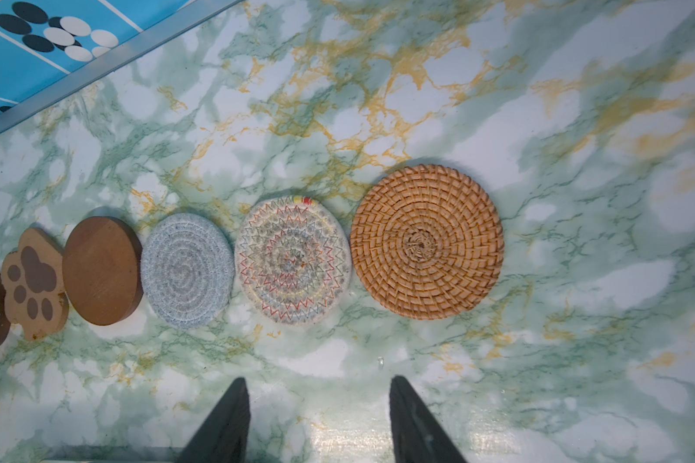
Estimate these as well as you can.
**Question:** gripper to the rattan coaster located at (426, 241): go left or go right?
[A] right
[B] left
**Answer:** [A] right

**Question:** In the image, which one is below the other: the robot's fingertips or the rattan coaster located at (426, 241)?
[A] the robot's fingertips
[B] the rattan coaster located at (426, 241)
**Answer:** [A] the robot's fingertips

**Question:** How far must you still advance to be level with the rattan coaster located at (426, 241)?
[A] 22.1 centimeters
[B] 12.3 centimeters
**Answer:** [B] 12.3 centimeters

